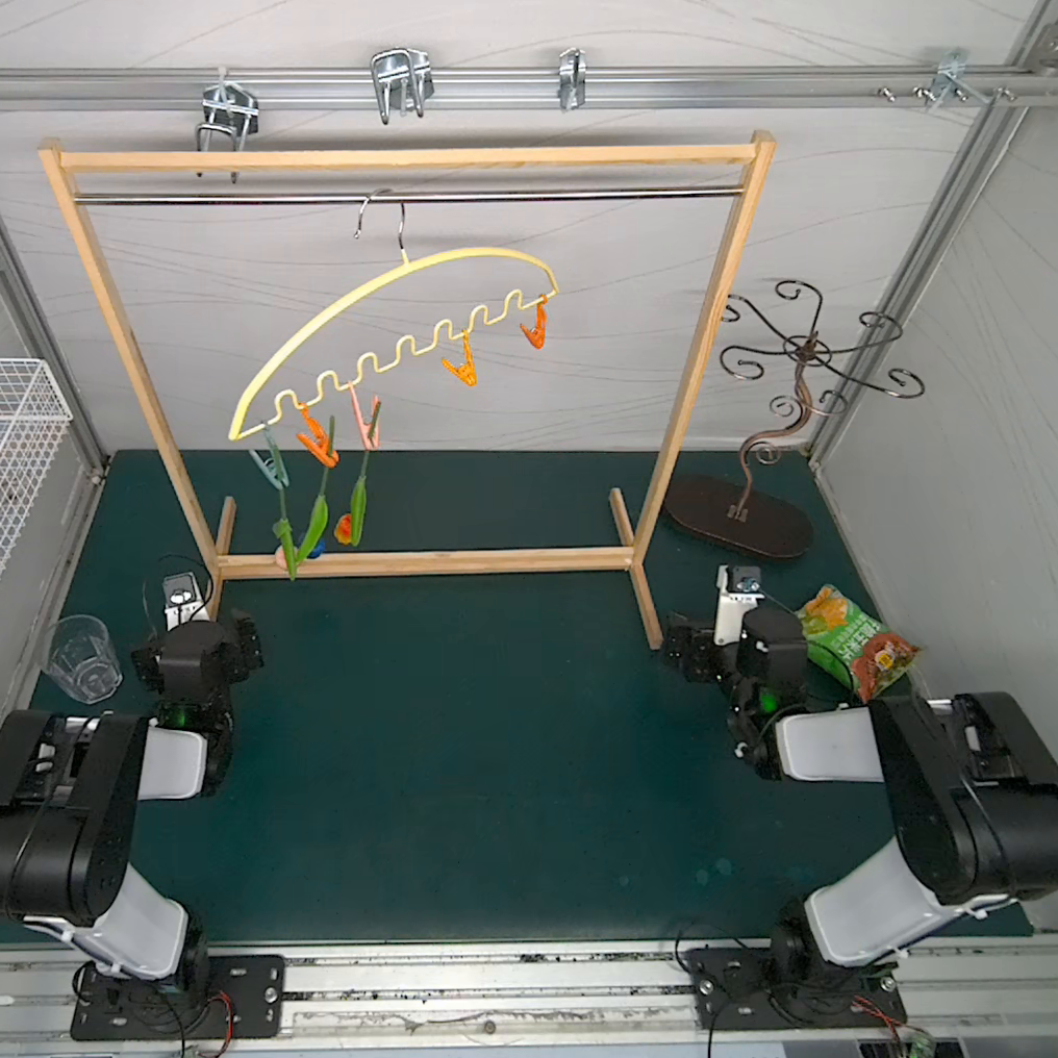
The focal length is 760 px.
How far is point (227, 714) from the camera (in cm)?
78.0
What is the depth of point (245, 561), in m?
1.046
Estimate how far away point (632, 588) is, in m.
1.083
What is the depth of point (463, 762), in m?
0.904
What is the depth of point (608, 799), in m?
0.867
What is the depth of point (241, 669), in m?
0.885
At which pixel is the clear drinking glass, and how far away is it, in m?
(82, 660), 0.971 m
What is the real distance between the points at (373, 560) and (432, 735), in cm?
26.0
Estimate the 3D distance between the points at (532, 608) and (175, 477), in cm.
49.9
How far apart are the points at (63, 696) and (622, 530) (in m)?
0.795
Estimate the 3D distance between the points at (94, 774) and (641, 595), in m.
0.758
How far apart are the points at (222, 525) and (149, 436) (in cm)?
28.3
